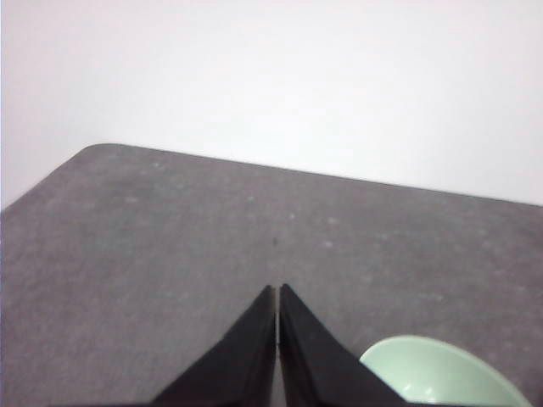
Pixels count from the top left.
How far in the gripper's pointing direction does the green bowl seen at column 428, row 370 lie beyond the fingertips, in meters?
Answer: 0.153m from the fingertips.
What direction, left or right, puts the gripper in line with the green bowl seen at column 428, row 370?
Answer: I'm going with right.
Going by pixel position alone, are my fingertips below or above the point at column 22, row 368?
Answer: The fingertips appear above the point at column 22, row 368 in the image.
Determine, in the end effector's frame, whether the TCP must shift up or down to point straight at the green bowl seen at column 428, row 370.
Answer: It's down.
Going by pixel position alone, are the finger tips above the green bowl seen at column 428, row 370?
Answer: Yes.
